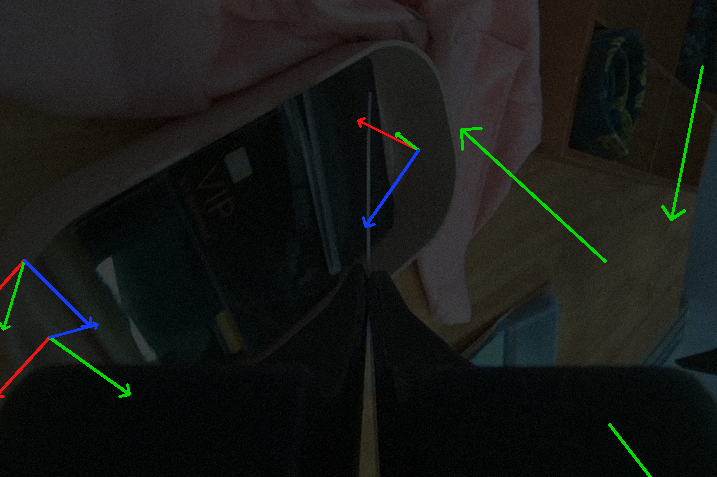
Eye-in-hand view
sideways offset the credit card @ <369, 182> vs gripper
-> 0.3 centimetres to the left
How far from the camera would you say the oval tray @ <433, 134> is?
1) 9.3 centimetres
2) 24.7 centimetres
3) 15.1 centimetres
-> 2)
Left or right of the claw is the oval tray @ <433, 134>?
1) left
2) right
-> 2)
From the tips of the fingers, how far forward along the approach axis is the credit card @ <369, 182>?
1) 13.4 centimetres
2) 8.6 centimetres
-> 2)
